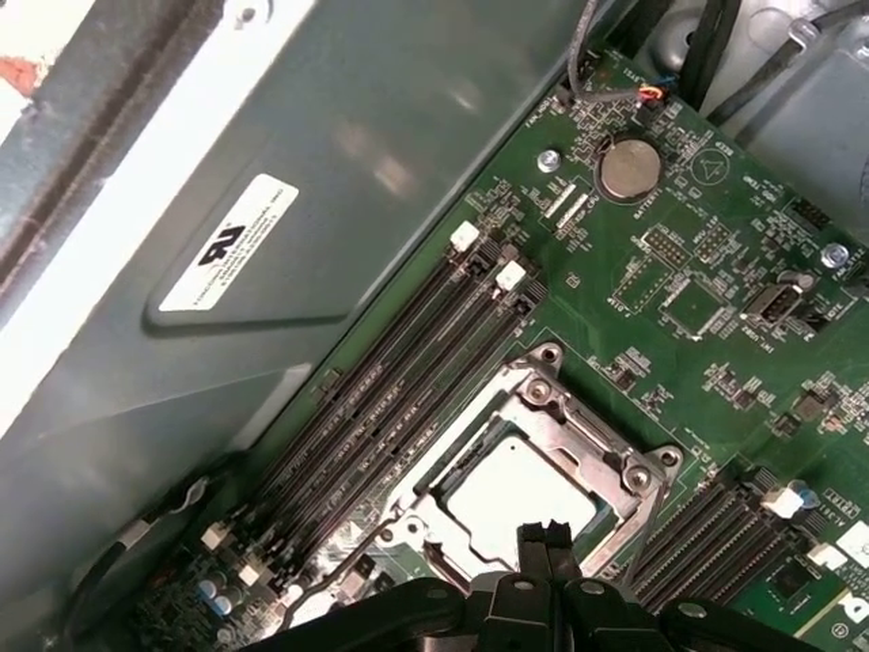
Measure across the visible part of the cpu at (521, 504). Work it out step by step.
True size: about 4.2 cm
Edge pixels: (475, 549), (557, 470)
Size in pixels = sqrt((557 - 475)^2 + (549 - 470)^2) = 114 px
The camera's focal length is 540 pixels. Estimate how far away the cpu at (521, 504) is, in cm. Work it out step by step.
Depth = focal length * true size / size in pixels = 540 * 4.2 / 114 = 19.9 cm
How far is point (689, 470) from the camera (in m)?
0.188
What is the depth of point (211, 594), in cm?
21.2
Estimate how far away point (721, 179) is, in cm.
18.1
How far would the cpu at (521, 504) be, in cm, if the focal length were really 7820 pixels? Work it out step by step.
Depth = focal length * true size / size in pixels = 7820 * 4.2 / 114 = 288.1 cm
